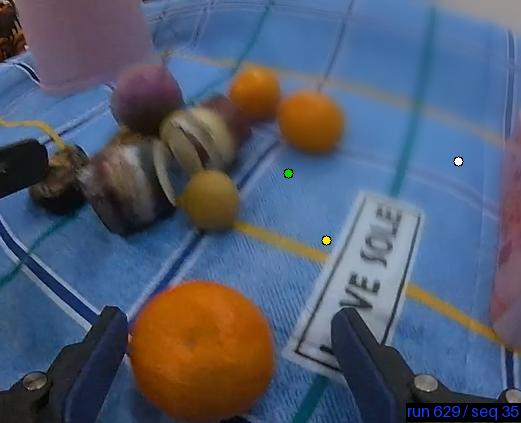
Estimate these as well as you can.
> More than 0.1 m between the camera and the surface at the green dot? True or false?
true
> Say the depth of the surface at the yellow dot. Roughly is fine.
0.16 m
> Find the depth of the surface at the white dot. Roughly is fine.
0.20 m
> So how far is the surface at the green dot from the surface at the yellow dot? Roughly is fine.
0.05 m
